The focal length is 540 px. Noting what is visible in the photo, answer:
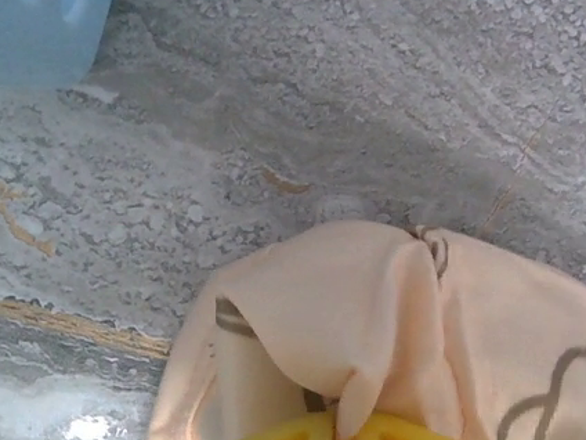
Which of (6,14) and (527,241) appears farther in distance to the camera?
(527,241)

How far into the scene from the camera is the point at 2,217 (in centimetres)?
10.9

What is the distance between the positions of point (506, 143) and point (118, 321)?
0.289 feet

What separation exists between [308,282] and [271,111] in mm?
36

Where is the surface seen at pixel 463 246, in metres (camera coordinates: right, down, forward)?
(0.034, 0.005, 0.106)

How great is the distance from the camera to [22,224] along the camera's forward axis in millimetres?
110

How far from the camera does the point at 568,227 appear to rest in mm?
112

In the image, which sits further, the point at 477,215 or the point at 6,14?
the point at 477,215

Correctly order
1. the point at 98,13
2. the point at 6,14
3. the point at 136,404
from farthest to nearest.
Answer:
1. the point at 136,404
2. the point at 98,13
3. the point at 6,14

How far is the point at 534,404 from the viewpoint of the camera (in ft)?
0.353

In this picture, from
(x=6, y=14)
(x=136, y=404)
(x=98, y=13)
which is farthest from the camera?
(x=136, y=404)

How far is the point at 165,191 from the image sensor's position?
0.358 feet

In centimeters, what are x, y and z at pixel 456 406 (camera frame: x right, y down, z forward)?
(3.1, 3.5, 10.0)

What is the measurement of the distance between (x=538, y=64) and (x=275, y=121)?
0.177ft

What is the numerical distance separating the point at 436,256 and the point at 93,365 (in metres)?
0.074

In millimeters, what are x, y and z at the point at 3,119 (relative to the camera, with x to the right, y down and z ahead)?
(-54, -19, 106)

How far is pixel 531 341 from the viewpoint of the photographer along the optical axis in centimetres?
10.8

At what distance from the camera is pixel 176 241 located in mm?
111

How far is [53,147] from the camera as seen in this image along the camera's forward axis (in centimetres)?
10.7

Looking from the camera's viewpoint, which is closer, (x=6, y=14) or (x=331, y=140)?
(x=6, y=14)

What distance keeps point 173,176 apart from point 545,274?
7.8cm

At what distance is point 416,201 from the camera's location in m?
0.111
